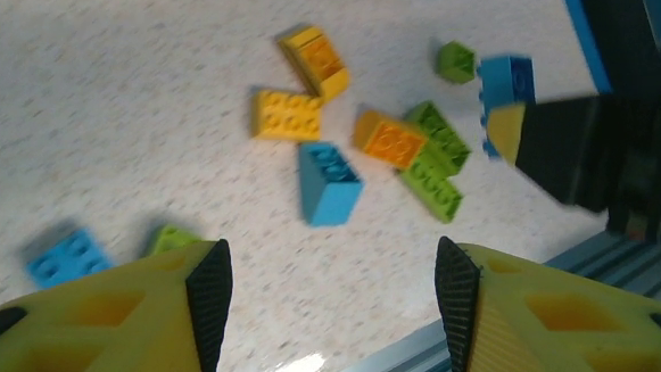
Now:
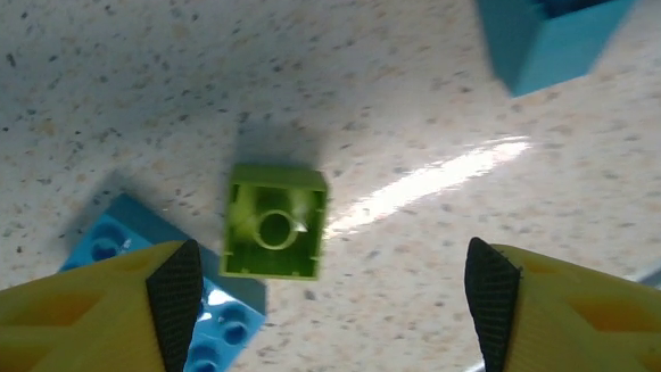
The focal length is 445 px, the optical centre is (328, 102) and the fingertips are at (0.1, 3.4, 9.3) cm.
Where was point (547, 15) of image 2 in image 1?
[328, 181]
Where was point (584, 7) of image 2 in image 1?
[344, 185]
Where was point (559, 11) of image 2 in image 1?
[333, 181]
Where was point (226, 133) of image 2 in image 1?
[157, 209]
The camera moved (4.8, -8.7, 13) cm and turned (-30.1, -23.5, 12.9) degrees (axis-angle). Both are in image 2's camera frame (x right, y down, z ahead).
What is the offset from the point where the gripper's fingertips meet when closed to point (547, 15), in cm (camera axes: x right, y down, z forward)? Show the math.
Match in image 1: (328, 181)
Lens distortion: small
Without the rotation = (328, 181) rotated by (30.1, 23.5, -12.9) degrees = (521, -92)
Shift in y = -92 - 15 = -107 px
Pixels from centre = -92 - 102 = -194 px
Depth = (focal length * move down - pixels from centre * move ahead) / shift = (445 * (-8.7) - (-194) * 13) / (-107) = (-3871.5 - (-2522)) / (-107) = -1349.5 / (-107) = 12.6 cm
Right of the camera = (x - centre x) * depth / focal length = (547 - 328) * 12.6 / 445 = 6.2 cm
Down from the camera = (y - centre y) * depth / focal length = (15 - 102) * 12.6 / 445 = -2.5 cm
Offset = (right, down, depth) - fingertips = (6.2, -2.5, 12.6) - (0.1, 3.4, 9.3) = (6.1, -5.9, 3.3) cm
If I closed now, would that point be between the fingertips? no
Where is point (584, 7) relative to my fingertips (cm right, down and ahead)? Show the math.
Match in image 1: (344, 185)
Lens distortion: small
Without the rotation = (344, 185) rotated by (30.1, 23.5, -12.9) degrees = (542, -93)
Shift in y = -93 - 7 = -100 px
Pixels from centre = -93 - 102 = -195 px
Depth = (focal length * move down - pixels from centre * move ahead) / shift = (445 * (-8.7) - (-195) * 13) / (-100) = (-3871.5 - (-2535)) / (-100) = -1336.5 / (-100) = 13.4 cm
Right of the camera = (x - centre x) * depth / focal length = (584 - 328) * 13.4 / 445 = 7.7 cm
Down from the camera = (y - centre y) * depth / focal length = (7 - 102) * 13.4 / 445 = -2.9 cm
Offset = (right, down, depth) - fingertips = (7.7, -2.9, 13.4) - (0.1, 3.4, 9.3) = (7.6, -6.3, 4.1) cm
If I closed now, would that point be between the fingertips? no
